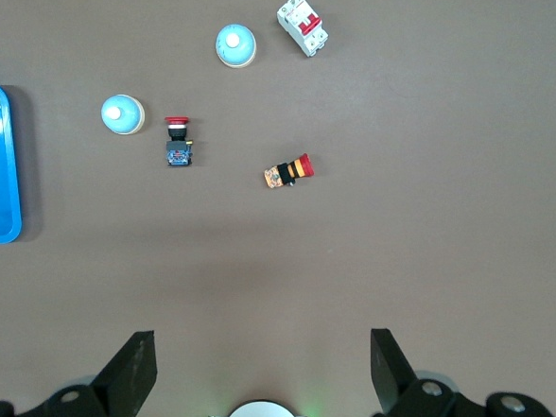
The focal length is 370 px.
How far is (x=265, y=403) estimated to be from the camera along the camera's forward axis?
2.243ft

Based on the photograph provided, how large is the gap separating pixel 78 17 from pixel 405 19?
20.68 inches

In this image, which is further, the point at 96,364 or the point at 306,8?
the point at 96,364

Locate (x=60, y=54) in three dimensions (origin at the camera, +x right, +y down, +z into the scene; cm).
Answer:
(-35.6, -25.2, 59.8)

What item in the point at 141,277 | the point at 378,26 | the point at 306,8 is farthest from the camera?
the point at 141,277

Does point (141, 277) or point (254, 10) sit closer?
point (254, 10)

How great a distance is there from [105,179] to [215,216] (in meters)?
0.197

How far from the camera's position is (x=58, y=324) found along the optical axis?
26.71 inches

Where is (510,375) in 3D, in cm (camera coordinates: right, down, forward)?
(43.1, 31.1, 66.7)

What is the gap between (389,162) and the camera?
60.9 centimetres

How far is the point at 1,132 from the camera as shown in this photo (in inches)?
24.35

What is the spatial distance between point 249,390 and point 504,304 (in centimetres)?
49.1

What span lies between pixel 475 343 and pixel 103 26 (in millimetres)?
842

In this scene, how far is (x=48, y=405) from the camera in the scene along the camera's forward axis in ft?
0.338

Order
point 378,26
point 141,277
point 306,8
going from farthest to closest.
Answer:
point 141,277, point 378,26, point 306,8

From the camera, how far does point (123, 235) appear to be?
64.5 cm

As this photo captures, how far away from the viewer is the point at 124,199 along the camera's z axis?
634 mm

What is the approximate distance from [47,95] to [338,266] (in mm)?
569

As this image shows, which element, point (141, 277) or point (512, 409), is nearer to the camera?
point (512, 409)

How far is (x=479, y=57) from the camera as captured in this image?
0.576 meters

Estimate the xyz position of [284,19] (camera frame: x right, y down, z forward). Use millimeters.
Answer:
(9, -282, 539)

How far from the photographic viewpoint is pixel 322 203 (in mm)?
624

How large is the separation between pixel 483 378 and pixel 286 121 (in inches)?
23.36
